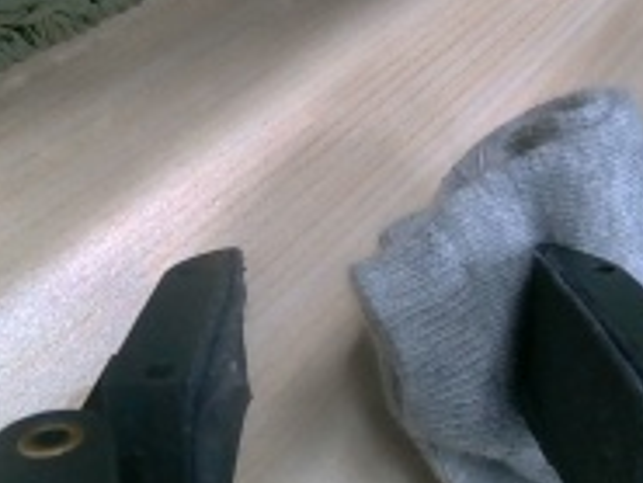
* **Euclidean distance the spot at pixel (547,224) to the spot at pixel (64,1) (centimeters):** 7.6
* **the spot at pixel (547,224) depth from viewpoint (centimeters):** 9.2
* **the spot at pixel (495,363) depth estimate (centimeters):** 9.2
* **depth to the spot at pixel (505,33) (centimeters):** 17.5
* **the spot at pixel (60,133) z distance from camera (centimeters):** 11.7
